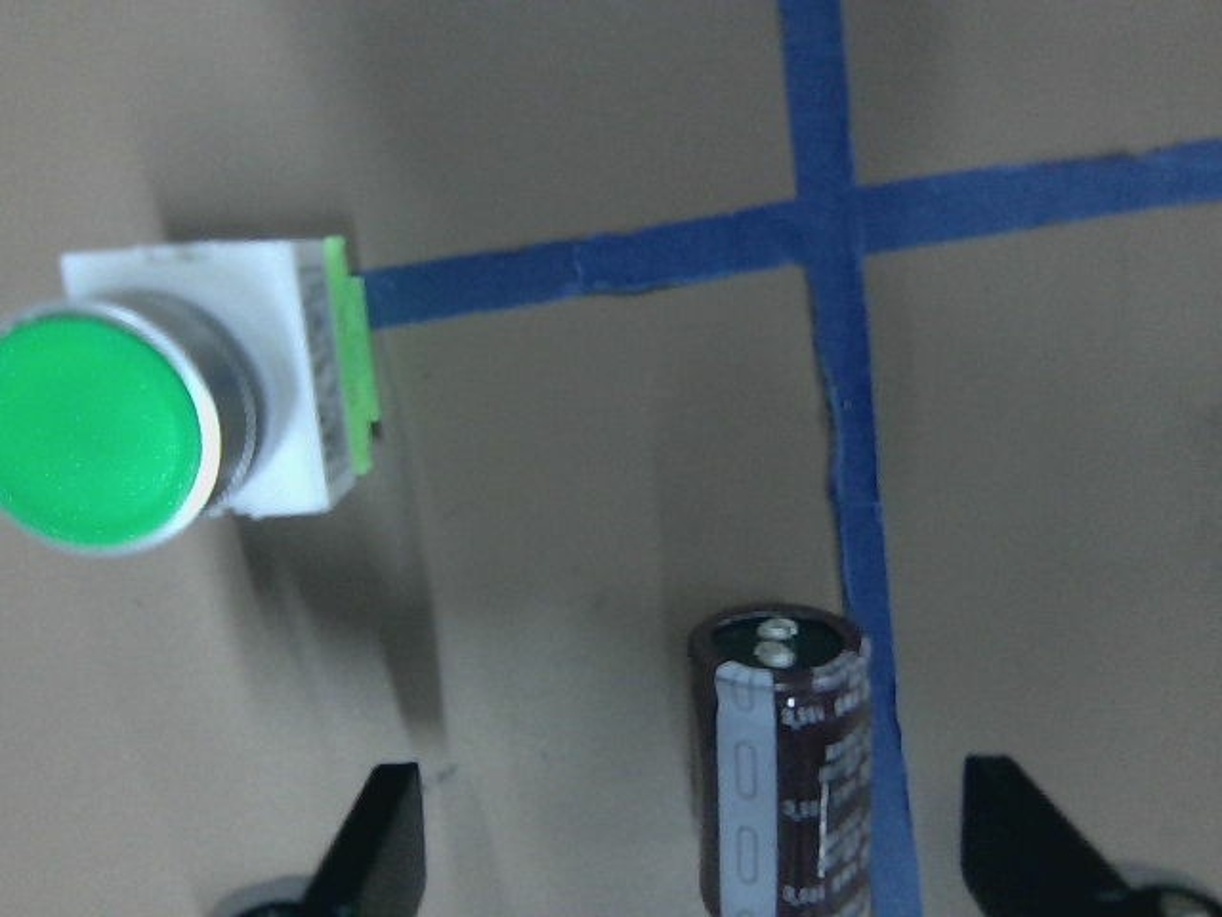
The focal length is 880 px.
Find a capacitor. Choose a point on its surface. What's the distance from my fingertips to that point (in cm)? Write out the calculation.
Where the fingertips would meet: at (684, 779), depth ≈ 16.0 cm
Capacitor: at (778, 669), depth ≈ 13.9 cm
Ahead = object depth - fingertip depth = 13.9 - 16.0 = -2.1 cm
Right of the fingertips ≈ 1.3 cm
Down from the fingertips ≈ -2.5 cm
Straight-line distance = √(ahead² + right² + down²) = √((-2.1)² + 1.3² + (-2.5)²) = 3.5 cm
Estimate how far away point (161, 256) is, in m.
0.11
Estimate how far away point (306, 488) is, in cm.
11.7
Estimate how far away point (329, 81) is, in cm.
13.8
